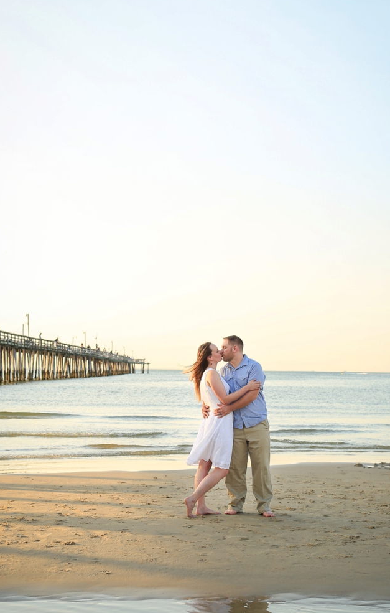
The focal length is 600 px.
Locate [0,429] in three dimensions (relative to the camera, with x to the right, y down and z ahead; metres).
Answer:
(-5.81, 3.67, 17.74)

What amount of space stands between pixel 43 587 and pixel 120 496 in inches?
132

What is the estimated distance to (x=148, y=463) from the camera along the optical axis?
11.3 metres

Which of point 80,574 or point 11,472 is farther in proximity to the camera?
point 11,472

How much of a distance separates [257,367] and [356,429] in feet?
48.6

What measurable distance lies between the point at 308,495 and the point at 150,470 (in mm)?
3195

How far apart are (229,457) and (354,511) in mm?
1684

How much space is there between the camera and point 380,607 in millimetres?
3878

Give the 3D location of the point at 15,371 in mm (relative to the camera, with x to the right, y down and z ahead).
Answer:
(-16458, 5979, 54868)

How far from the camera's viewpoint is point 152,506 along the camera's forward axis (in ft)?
22.7

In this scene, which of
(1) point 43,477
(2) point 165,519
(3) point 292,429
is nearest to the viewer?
(2) point 165,519

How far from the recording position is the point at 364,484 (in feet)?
28.6

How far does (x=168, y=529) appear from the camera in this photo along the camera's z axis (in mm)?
5804

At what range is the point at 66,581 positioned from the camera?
433 cm

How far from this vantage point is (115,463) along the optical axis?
1110 cm

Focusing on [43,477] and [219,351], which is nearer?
[219,351]

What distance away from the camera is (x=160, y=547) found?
5.13 meters

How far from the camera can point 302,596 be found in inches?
160

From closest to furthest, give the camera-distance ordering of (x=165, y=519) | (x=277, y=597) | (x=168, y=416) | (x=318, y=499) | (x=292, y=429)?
(x=277, y=597)
(x=165, y=519)
(x=318, y=499)
(x=292, y=429)
(x=168, y=416)

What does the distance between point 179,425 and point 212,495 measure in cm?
1308

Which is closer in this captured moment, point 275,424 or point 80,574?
point 80,574

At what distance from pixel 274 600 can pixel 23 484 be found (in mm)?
5303

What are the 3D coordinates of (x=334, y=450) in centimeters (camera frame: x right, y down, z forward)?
(327, 339, 1390)
